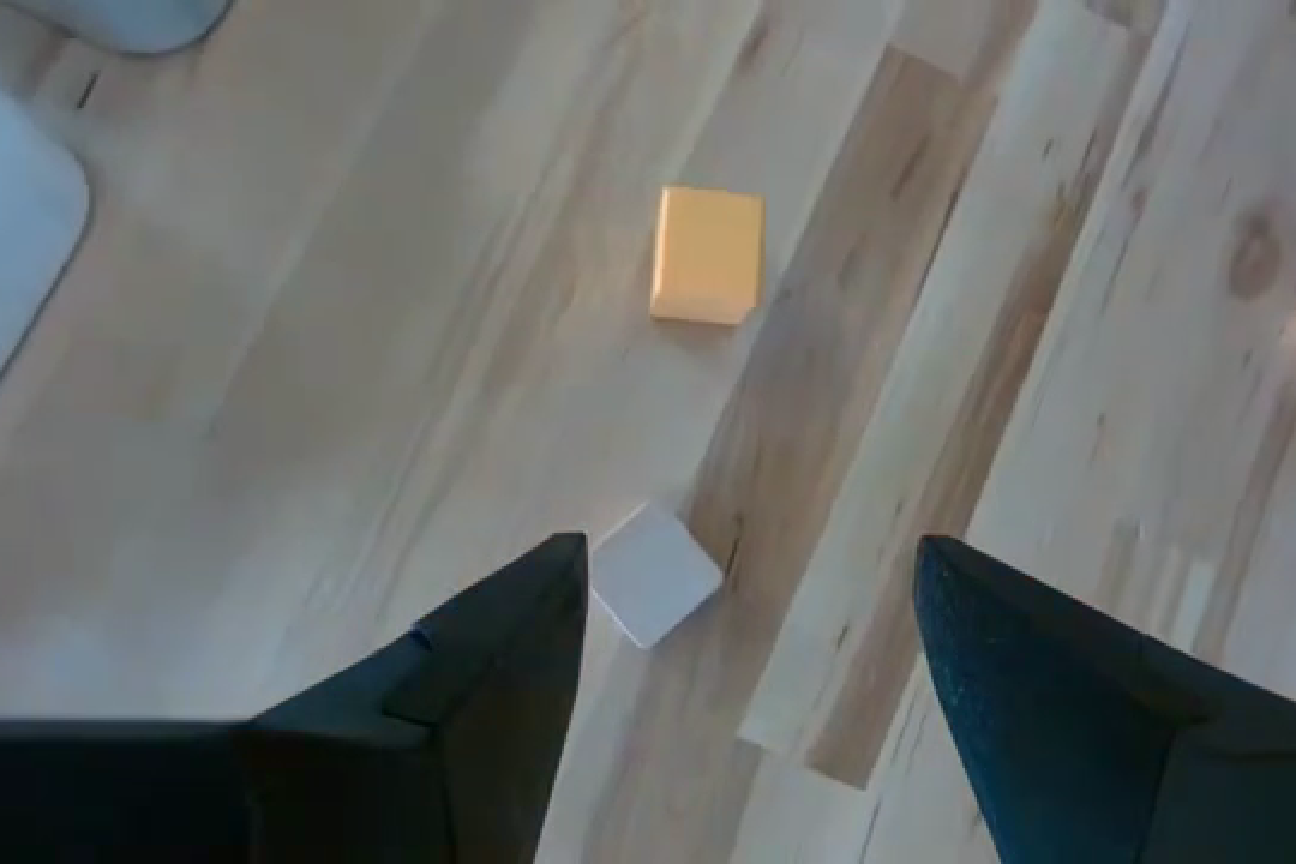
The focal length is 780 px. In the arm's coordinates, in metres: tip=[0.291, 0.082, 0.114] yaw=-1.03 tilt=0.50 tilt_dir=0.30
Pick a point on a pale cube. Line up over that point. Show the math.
Pale cube: at (651, 577)
Where the gripper would land: (688, 560)
Offset right in the picture ≈ -0.010 m
Offset up in the picture ≈ -0.005 m
Picture right, in the arm's axes = (cos(yaw), sin(yaw)) = (cos(-1.03), sin(-1.03)) = (0.515, -0.857)
Picture up, in the arm's axes = (-sin(yaw), cos(yaw)) = (0.857, 0.515)
Move = offset right * picture right + offset up * picture up = -0.010 * (0.515, -0.857) + (-0.005) * (0.857, 0.515) = (-0.009, 0.006) m
New position = tip + move = (0.291, 0.082) + (-0.009, 0.006) = (0.282, 0.088) m
Distance to move = sqrt((-0.009)^2 + 0.006^2) = 0.011 m
Lined up before moving (within 0.02 m)? 0.011 < 0.02, so yes
